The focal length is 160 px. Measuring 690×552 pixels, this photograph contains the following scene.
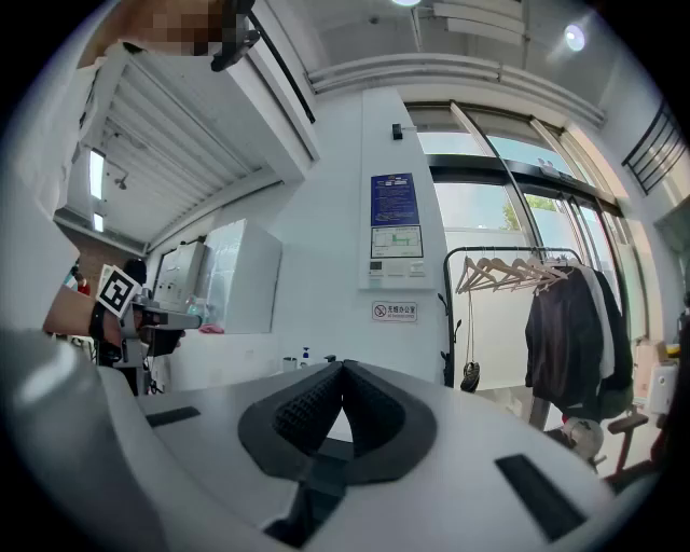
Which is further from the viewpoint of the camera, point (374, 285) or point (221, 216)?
point (221, 216)

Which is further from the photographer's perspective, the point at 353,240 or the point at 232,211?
the point at 232,211

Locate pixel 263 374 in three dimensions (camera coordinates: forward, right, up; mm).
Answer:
(810, -484, -557)

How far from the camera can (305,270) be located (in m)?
1.090

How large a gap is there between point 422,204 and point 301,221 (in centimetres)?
89.1

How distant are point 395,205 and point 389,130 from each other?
3.331ft

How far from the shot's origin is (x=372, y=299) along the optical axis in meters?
0.920

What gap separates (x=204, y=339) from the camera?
547mm

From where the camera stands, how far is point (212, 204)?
168.8cm

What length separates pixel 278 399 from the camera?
0.061 m

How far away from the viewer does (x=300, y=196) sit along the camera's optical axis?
131.3cm

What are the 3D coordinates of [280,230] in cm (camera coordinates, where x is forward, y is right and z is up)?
(126.3, -54.5, 40.7)

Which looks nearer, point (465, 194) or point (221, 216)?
point (465, 194)

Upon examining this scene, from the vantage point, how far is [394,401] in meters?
0.065

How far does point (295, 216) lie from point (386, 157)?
897 mm

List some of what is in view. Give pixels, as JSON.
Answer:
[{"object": "clothes rack", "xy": [562, 313]}]

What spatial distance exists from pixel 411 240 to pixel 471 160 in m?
1.359

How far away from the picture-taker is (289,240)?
120.3 centimetres
